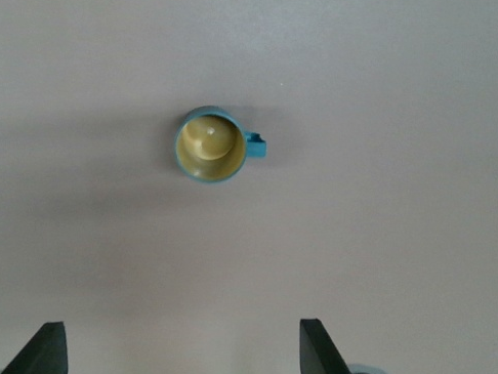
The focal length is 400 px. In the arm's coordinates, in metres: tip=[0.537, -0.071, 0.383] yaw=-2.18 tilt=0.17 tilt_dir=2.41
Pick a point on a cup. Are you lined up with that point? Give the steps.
Cup: pixel (214, 146)
Going straight down, the gripper lands at: (204, 147)
Gap right in the picture ≈ 0.013 m
Gap up in the picture ≈ 0.002 m
Picture right, in the arm's axes = (cos(yaw), sin(yaw)) = (cos(-2.18), sin(-2.18)) = (-0.572, -0.820)
Picture up, in the arm's axes = (-sin(yaw), cos(yaw)) = (0.820, -0.572)
Move = gap right × picture right + gap up × picture up = 0.013 × (-0.572, -0.820) + 0.002 × (0.820, -0.572) = (-0.006, -0.012) m
Target = tip + move = (0.537, -0.071) + (-0.006, -0.012) = (0.531, -0.083) m
Length of the move = √((-0.006)² + (-0.012)²) = 0.013 m
Lined up (within 0.02 m)? 0.013 < 0.02, so yes
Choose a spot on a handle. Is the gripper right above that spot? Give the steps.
Handle: pixel (255, 144)
Going straight down, the gripper lands at: (204, 147)
Gap right in the picture ≈ 0.064 m
Gap up in the picture ≈ 0.011 m
Picture right, in the arm's axes = (cos(yaw), sin(yaw)) = (cos(-2.18), sin(-2.18)) = (-0.572, -0.820)
Picture up, in the arm's axes = (-sin(yaw), cos(yaw)) = (0.820, -0.572)
Move = gap right × picture right + gap up × picture up = 0.064 × (-0.572, -0.820) + 0.011 × (0.820, -0.572) = (-0.028, -0.059) m
Target = tip + move = (0.537, -0.071) + (-0.028, -0.059) = (0.509, -0.130) m
Length of the move = √((-0.028)² + (-0.059)²) = 0.065 m
Lined up (within 0.02 m)? 0.065 ≥ 0.02, so no
